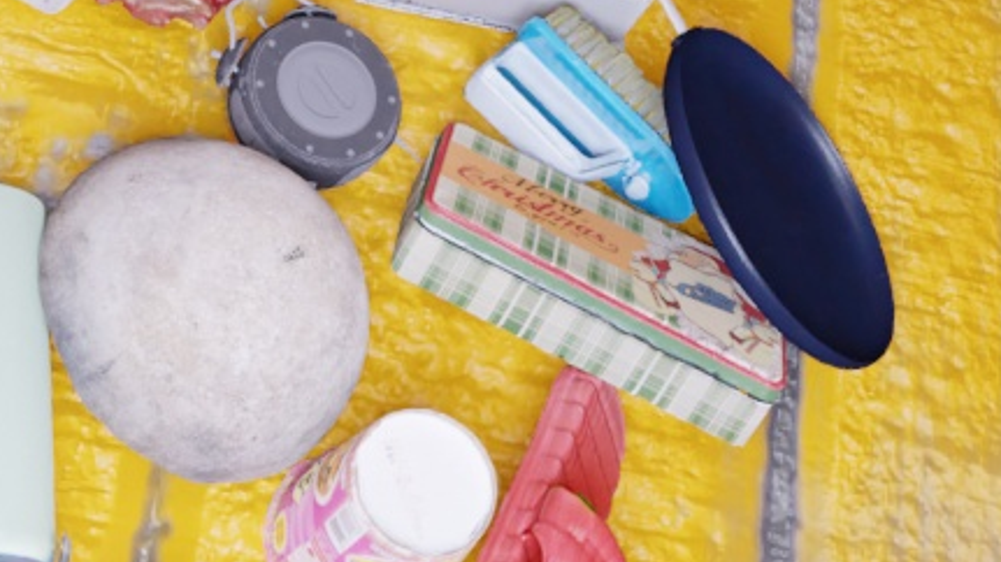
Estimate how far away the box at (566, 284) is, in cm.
109.1
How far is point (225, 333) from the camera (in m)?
0.98
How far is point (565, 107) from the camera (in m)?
1.13
